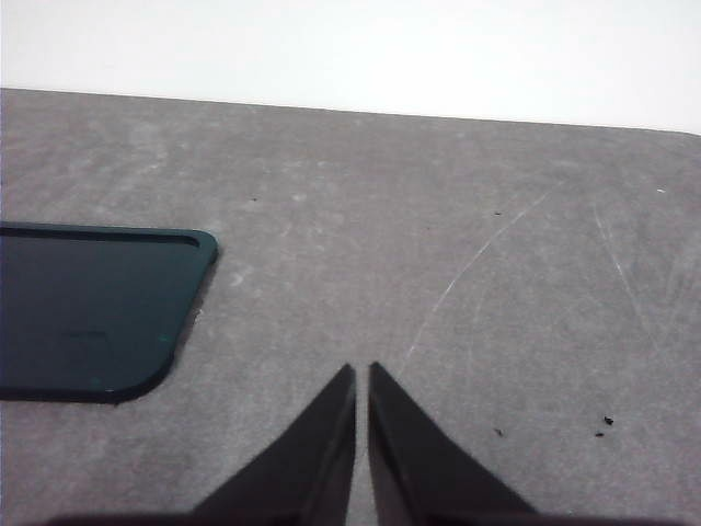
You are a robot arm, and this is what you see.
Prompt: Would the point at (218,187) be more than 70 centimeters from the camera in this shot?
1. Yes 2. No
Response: 2

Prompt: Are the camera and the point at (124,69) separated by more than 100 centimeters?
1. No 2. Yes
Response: 1

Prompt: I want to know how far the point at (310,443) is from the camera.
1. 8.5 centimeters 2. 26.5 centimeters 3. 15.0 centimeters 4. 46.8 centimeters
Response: 1

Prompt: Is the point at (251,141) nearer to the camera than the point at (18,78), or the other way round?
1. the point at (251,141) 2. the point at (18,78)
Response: 1

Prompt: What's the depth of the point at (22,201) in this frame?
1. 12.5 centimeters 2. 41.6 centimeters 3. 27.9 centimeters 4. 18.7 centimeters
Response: 2

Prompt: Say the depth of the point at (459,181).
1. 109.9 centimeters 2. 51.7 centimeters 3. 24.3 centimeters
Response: 2

